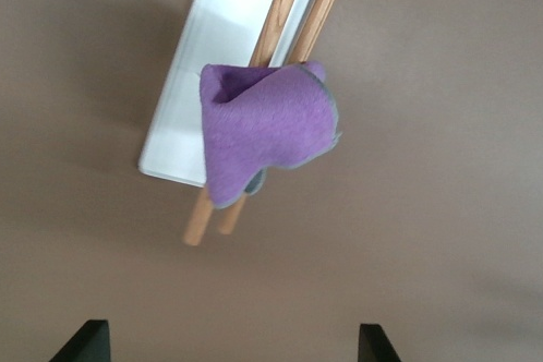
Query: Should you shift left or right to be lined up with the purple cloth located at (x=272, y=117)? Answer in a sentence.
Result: In this image, the purple cloth located at (x=272, y=117) sits on the gripper's right.
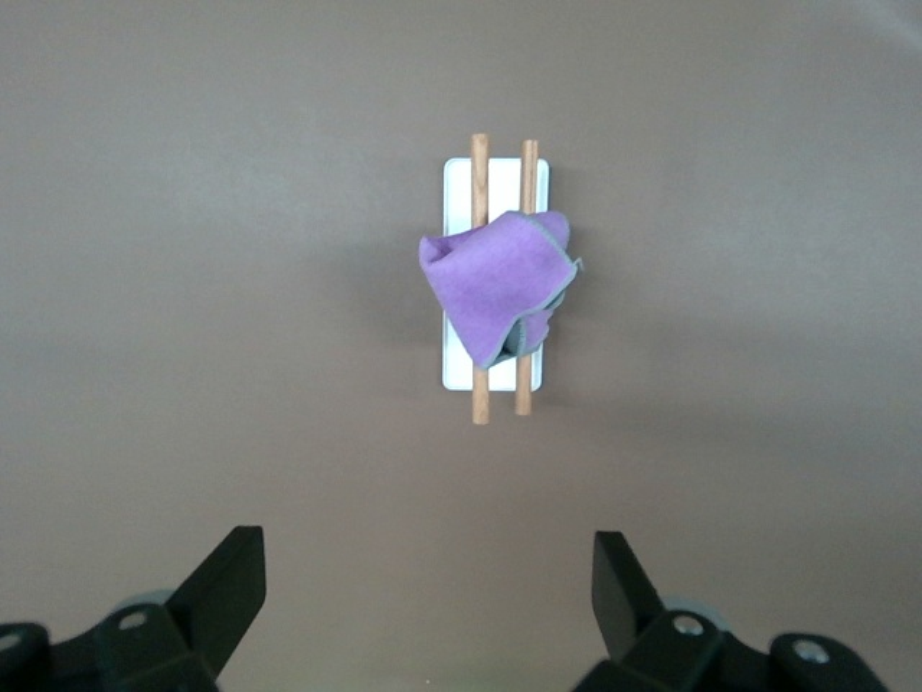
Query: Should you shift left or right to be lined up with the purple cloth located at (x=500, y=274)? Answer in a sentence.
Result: In this image, the purple cloth located at (x=500, y=274) sits on the gripper's right.
